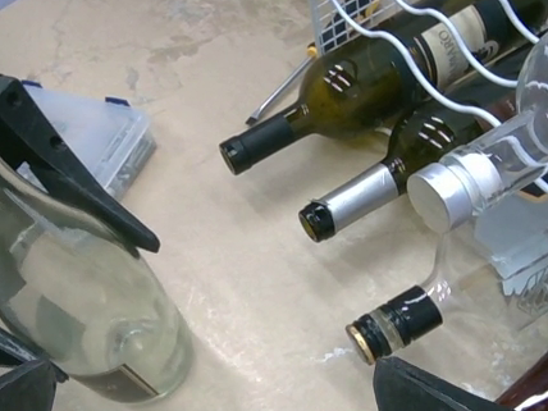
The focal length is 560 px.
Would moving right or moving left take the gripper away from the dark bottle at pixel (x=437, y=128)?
left
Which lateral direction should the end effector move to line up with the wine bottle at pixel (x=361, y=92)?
right
